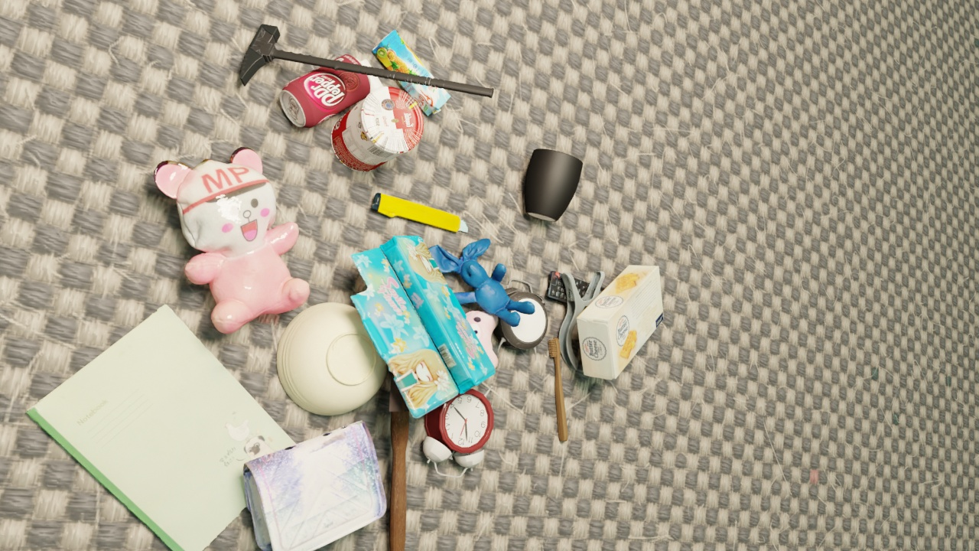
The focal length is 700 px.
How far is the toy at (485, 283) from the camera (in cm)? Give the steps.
Edges: (429, 248), (533, 313)
Physical span ≈ 18.0 cm
Span in the image = sqrt((533 - 429)^2 + (313 - 248)^2) = 123 px
Distance from the camera = focal length * physical span / span in the image = 700 * 18.0 / 123 = 102.4 cm
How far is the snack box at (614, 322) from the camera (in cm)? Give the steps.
Edges: (659, 269), (581, 364)
Physical span ≈ 19.9 cm
Span in the image = sqrt((659 - 581)^2 + (364 - 269)^2) = 123 px
Distance from the camera = focal length * physical span / span in the image = 700 * 19.9 / 123 = 113.3 cm
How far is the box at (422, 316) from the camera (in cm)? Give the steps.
Edges: (373, 248), (453, 398)
Physical span ≈ 22.4 cm
Span in the image = sqrt((453 - 373)^2 + (398 - 248)^2) = 170 px
Distance from the camera = focal length * physical span / span in the image = 700 * 22.4 / 170 = 92.2 cm
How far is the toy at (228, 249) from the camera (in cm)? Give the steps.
Edges: (174, 161), (231, 333)
Physical span ≈ 22.0 cm
Span in the image = sqrt((231 - 174)^2 + (333 - 161)^2) = 181 px
Distance from the camera = focal length * physical span / span in the image = 700 * 22.0 / 181 = 85.1 cm
